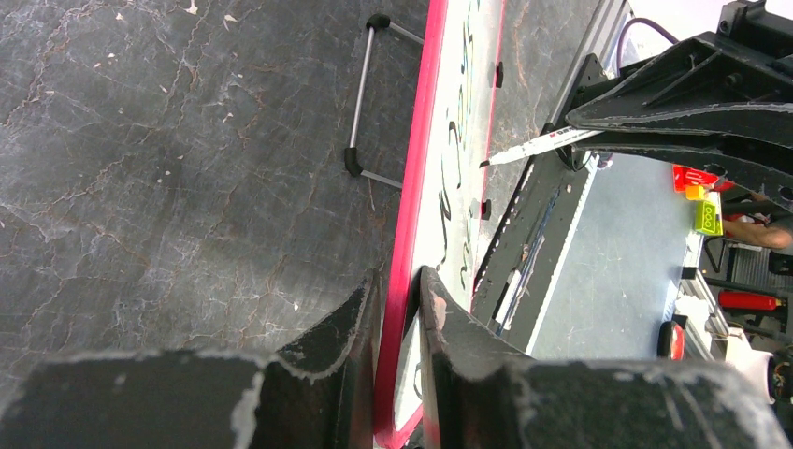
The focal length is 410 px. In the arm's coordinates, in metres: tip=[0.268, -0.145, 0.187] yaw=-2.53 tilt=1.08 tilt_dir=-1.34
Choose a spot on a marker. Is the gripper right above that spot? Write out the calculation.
Marker: at (552, 140)
Where the gripper would land: (256, 267)
Gap right in the picture ≈ 0.132 m
Gap up in the picture ≈ 0.078 m
Picture right, in the arm's axes = (cos(yaw), sin(yaw)) = (cos(-2.53), sin(-2.53)) = (-0.819, -0.574)
Picture up, in the arm's axes = (-sin(yaw), cos(yaw)) = (0.574, -0.819)
Move = gap right × picture right + gap up × picture up = 0.132 × (-0.819, -0.574) + 0.078 × (0.574, -0.819) = (-0.063, -0.140) m
Target = tip + move = (0.268, -0.145) + (-0.063, -0.140) = (0.205, -0.285) m
Length of the move = √((-0.063)² + (-0.140)²) = 0.154 m
Lined up (within 0.02 m)? 0.154 ≥ 0.02, so no
